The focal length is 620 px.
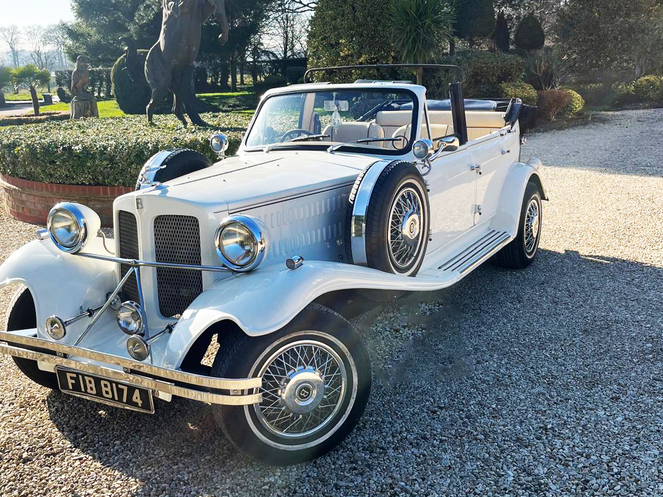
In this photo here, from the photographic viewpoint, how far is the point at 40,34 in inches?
2939

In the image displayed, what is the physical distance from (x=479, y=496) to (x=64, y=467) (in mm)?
2147

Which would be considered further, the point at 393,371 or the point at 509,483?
the point at 393,371

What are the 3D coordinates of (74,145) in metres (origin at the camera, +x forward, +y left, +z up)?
(7.88, 3.34, 1.34)

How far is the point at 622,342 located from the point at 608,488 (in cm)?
192

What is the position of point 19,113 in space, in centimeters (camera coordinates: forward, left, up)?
(2417, 1247, 540)

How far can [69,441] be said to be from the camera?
347cm

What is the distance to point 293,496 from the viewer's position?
120 inches

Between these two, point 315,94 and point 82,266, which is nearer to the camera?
point 82,266

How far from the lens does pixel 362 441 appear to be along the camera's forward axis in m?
3.51

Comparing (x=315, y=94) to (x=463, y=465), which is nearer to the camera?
(x=463, y=465)

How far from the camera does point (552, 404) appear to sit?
12.8ft

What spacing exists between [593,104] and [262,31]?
1628cm

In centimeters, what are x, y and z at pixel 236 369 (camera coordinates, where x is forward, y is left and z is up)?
(297, 46, -58)

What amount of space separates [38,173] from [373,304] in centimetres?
604

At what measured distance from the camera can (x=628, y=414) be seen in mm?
3799

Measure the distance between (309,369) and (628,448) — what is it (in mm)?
1766

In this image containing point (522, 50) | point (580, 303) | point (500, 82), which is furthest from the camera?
point (522, 50)

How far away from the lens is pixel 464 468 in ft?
10.7

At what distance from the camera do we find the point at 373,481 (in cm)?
317

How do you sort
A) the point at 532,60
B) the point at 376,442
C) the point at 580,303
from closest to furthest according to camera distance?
the point at 376,442, the point at 580,303, the point at 532,60

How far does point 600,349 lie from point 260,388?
2.83 meters

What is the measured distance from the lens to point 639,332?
500 centimetres
